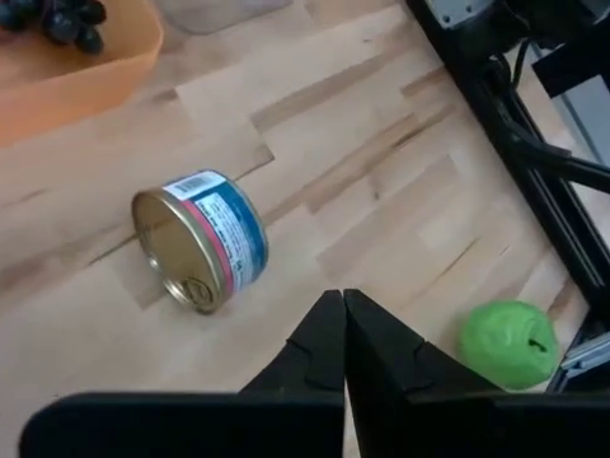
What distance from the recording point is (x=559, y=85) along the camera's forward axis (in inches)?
29.75

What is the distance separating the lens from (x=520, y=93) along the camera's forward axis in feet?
1.790

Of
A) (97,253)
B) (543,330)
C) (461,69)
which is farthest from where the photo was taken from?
(461,69)

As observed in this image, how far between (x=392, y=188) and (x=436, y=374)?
35.8 cm

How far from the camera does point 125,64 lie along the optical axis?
24.2 centimetres

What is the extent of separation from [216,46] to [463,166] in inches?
11.60

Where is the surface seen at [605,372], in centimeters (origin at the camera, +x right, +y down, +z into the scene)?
(41.2, 19.6, 55.5)

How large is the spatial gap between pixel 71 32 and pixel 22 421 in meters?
0.235

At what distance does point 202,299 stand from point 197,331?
0.108 ft

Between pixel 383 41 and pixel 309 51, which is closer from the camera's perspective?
pixel 309 51

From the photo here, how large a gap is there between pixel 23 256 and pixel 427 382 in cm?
26.7

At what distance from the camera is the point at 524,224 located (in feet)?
1.640

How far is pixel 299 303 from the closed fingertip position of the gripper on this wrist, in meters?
0.225

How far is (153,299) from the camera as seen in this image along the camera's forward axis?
278mm

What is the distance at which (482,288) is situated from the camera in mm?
437

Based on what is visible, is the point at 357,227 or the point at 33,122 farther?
the point at 357,227

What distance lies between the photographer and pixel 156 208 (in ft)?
0.789

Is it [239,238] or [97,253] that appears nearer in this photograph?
[239,238]

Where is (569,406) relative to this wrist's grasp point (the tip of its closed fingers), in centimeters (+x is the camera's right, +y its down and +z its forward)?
(1.2, -0.5, -7.5)

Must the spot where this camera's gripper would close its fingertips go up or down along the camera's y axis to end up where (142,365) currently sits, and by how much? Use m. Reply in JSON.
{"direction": "down", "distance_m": 0.069}

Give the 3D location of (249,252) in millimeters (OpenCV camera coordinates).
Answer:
(-32, 14, 239)

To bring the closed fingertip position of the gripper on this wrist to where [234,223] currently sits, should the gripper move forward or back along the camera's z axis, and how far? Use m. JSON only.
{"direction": "forward", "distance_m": 0.123}

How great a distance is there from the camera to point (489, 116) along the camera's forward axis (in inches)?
19.43

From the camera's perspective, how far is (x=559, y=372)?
1.532 feet

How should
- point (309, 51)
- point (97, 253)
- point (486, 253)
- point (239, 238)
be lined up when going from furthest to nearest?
1. point (486, 253)
2. point (309, 51)
3. point (97, 253)
4. point (239, 238)

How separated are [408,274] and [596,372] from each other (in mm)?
385

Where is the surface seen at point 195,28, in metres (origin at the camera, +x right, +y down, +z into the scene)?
(-0.092, -0.167, 0.344)
